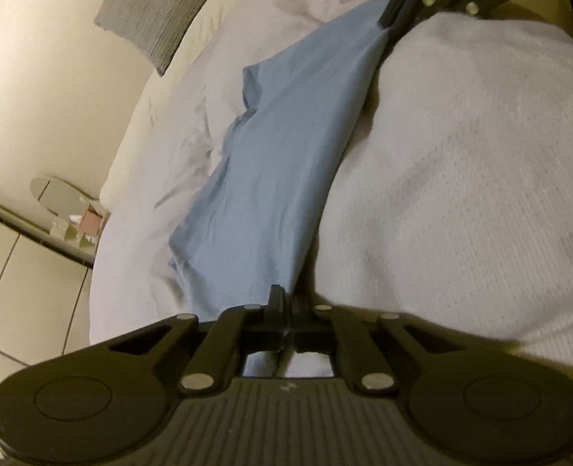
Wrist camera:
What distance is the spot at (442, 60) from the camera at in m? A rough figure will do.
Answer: 0.10 metres
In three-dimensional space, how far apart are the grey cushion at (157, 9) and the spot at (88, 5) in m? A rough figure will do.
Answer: 0.36 metres
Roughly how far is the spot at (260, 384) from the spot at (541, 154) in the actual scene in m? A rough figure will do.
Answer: 0.10 metres
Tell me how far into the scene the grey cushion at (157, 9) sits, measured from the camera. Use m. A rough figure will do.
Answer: 0.65 metres
